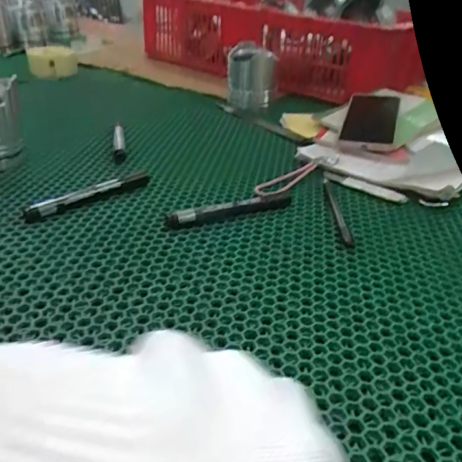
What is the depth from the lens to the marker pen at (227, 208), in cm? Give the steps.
Edge pixels: (164, 222), (290, 199)
True size across the view: about 13.4 cm
Size in the image = sqrt((290 - 164)^2 + (222 - 199)^2) = 128 px
Focal length: about 460 px
Distance = focal length * true size / size in the image = 460 * 13.4 / 128 = 48.2 cm
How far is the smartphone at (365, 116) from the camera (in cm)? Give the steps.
Edge pixels: (343, 120), (396, 120)
True size across the view: about 7.8 cm
Size in the image = 396 - 343 = 53 px
Distance = focal length * true size / size in the image = 460 * 7.8 / 53 = 67.7 cm
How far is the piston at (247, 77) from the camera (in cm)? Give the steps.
Edge pixels: (251, 41), (251, 114)
True size across the view: about 12.7 cm
Size in the image = 114 - 41 = 73 px
Distance = focal length * true size / size in the image = 460 * 12.7 / 73 = 80.0 cm
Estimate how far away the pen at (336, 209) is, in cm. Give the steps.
Edge pixels: (323, 179), (351, 247)
True size across the view: about 8.0 cm
Size in the image = sqrt((351 - 323)^2 + (247 - 179)^2) = 74 px
Distance = focal length * true size / size in the image = 460 * 8.0 / 74 = 49.7 cm
